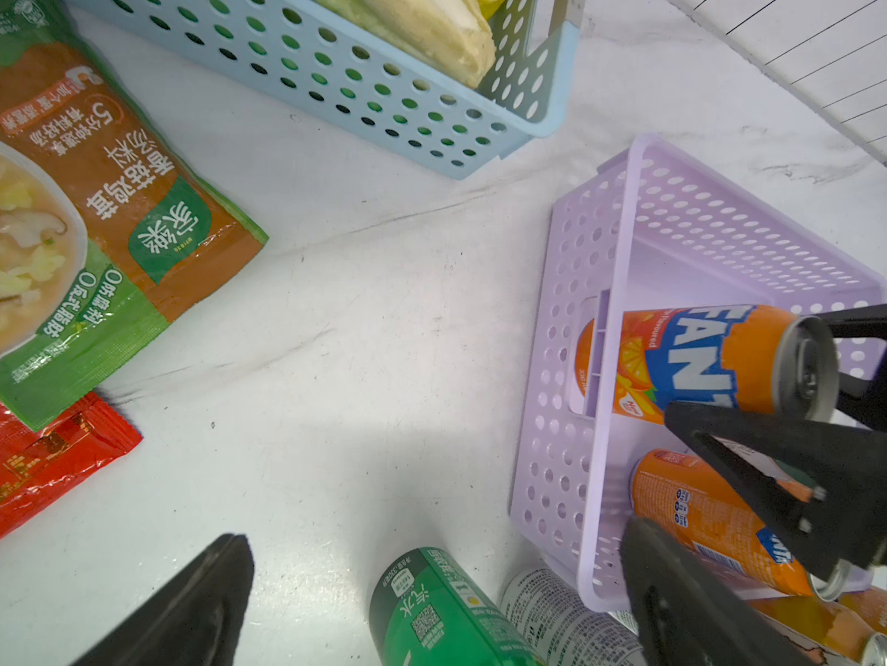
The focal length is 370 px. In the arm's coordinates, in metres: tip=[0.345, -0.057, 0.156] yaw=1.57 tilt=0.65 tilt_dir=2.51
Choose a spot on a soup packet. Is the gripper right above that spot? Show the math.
Soup packet: pixel (47, 234)
Where the gripper would land: (318, 435)
Gap right in the image ≈ -0.119 m
Gap up in the image ≈ 0.095 m
Image right, in the arm's axes = (cos(yaw), sin(yaw)) = (cos(1.57), sin(1.57)) = (0.001, 1.000)
Image up, in the arm's axes = (-sin(yaw), cos(yaw)) = (-1.000, 0.001)
Move = gap right × image right + gap up × image up = -0.119 × (0.001, 1.000) + 0.095 × (-1.000, 0.001) = (-0.095, -0.119) m
New position = tip + move = (0.345, -0.057) + (-0.095, -0.119) = (0.250, -0.176) m
Distance to move = √((-0.095)² + (-0.119)²) = 0.152 m
Lined up (within 0.02 m)? 0.152 ≥ 0.02, so no
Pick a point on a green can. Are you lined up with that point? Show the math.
Green can: pixel (438, 622)
Where the gripper would land: (318, 435)
Gap right in the image ≈ 0.046 m
Gap up in the image ≈ -0.077 m
Image right, in the arm's axes = (cos(yaw), sin(yaw)) = (cos(1.57), sin(1.57)) = (0.001, 1.000)
Image up, in the arm's axes = (-sin(yaw), cos(yaw)) = (-1.000, 0.001)
Move = gap right × image right + gap up × image up = 0.046 × (0.001, 1.000) + (-0.077) × (-1.000, 0.001) = (0.077, 0.046) m
New position = tip + move = (0.345, -0.057) + (0.077, 0.046) = (0.422, -0.011) m
Distance to move = √(0.077² + 0.046²) = 0.090 m
Lined up (within 0.02 m)? 0.090 ≥ 0.02, so no
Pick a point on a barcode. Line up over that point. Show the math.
Barcode: pixel (715, 556)
Where the gripper would land: (318, 435)
Gap right in the image ≈ 0.247 m
Gap up in the image ≈ -0.083 m
Image right, in the arm's axes = (cos(yaw), sin(yaw)) = (cos(1.57), sin(1.57)) = (0.001, 1.000)
Image up, in the arm's axes = (-sin(yaw), cos(yaw)) = (-1.000, 0.001)
Move = gap right × image right + gap up × image up = 0.247 × (0.001, 1.000) + (-0.083) × (-1.000, 0.001) = (0.083, 0.247) m
New position = tip + move = (0.345, -0.057) + (0.083, 0.247) = (0.428, 0.190) m
Distance to move = √(0.083² + 0.247²) = 0.261 m
Already lined up (within 0.02 m)? 0.261 ≥ 0.02, so no
